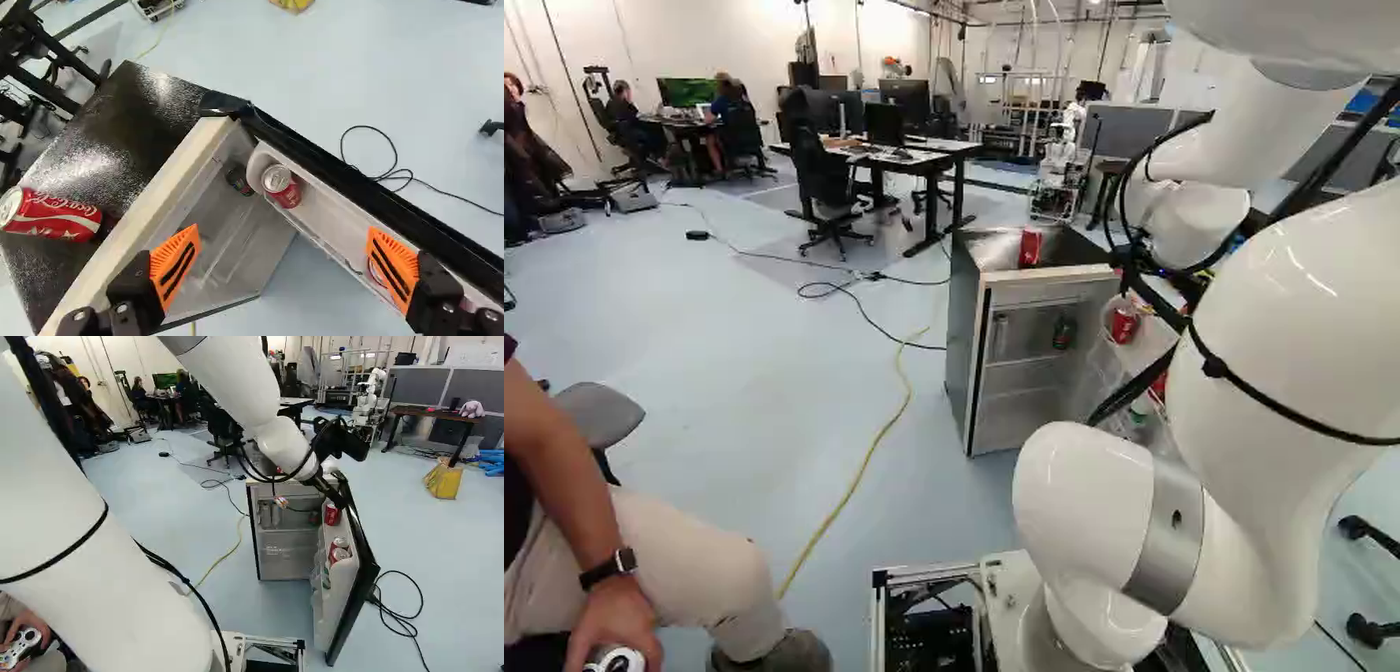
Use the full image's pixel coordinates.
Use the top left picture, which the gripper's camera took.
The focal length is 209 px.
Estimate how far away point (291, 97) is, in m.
1.398
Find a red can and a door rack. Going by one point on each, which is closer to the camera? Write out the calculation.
Red can: pixel (52, 215), depth ≈ 28.8 cm
Door rack: pixel (322, 222), depth ≈ 38.2 cm
Comparison: 28.8 < 38.2
Answer: red can
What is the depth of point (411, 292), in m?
0.117
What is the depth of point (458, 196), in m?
0.938
